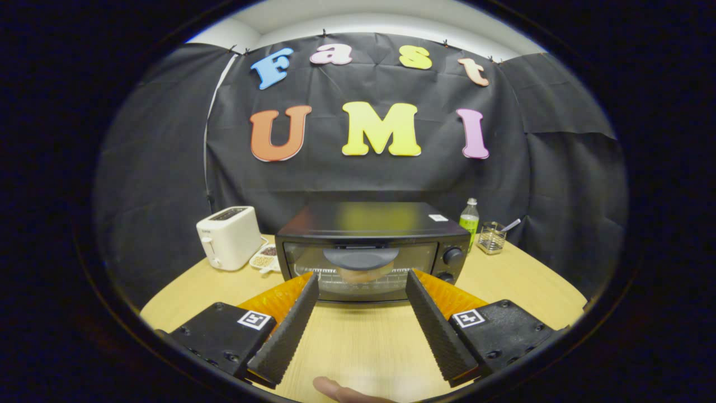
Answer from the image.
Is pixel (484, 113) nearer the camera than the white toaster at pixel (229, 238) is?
nope
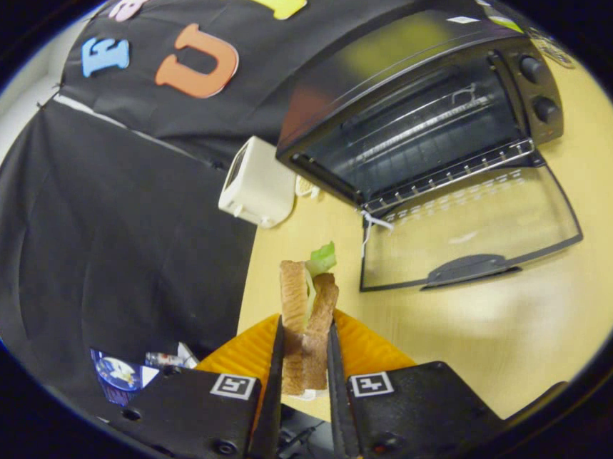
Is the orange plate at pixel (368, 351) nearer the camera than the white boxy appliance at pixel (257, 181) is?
yep
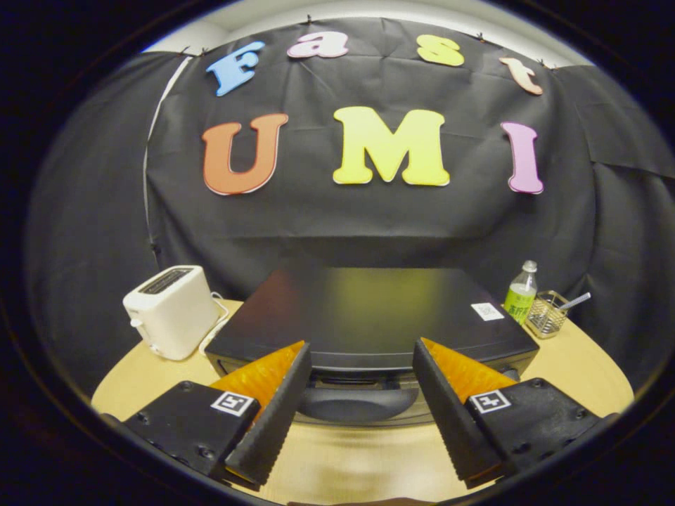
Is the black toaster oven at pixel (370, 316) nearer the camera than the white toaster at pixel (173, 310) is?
yep
